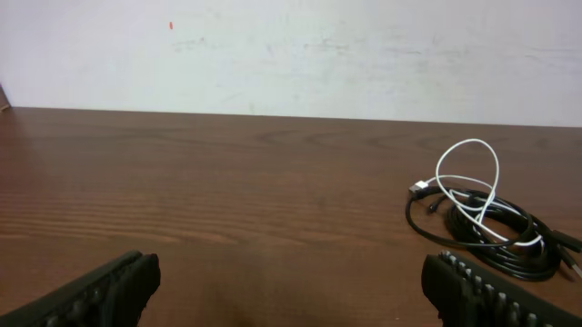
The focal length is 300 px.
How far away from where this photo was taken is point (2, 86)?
1.907 ft

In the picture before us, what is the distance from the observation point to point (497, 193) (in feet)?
1.367

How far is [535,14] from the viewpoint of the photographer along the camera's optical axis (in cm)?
52.8

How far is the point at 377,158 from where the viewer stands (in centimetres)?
48.6

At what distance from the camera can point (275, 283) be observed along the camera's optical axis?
0.277 meters

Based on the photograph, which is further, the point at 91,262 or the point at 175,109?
the point at 175,109

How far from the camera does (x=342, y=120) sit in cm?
61.3

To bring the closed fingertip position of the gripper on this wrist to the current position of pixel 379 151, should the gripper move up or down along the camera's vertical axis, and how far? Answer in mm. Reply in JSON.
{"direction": "up", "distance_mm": 56}

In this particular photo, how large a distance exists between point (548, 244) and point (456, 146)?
0.253 metres

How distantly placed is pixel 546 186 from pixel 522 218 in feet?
0.493

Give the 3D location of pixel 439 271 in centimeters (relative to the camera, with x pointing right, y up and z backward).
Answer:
(4.6, -3.4, -9.2)

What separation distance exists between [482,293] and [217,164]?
41.0cm

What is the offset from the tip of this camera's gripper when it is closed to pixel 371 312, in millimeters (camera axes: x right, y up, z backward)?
(70, -97, -161)

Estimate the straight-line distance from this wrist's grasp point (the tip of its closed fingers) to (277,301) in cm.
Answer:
19.0

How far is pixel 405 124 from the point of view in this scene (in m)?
0.609

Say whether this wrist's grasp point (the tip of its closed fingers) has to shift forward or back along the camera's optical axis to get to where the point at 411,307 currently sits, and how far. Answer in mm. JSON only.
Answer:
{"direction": "forward", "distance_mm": 167}

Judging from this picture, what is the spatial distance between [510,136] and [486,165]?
164mm

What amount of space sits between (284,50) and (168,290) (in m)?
0.446

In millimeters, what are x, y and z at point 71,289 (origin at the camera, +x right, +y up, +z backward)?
(-51, -29, -67)

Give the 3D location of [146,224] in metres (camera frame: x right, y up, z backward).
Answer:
(-0.166, -0.069, -0.334)

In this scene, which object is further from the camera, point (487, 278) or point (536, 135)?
point (536, 135)

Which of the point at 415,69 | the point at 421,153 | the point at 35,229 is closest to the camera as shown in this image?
the point at 35,229

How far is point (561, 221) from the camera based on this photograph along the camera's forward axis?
0.372 meters

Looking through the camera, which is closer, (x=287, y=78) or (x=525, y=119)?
(x=287, y=78)

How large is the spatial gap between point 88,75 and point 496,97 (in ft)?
2.707

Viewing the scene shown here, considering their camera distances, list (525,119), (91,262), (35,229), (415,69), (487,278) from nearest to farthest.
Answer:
(487,278) → (91,262) → (35,229) → (415,69) → (525,119)

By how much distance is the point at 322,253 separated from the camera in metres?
0.311
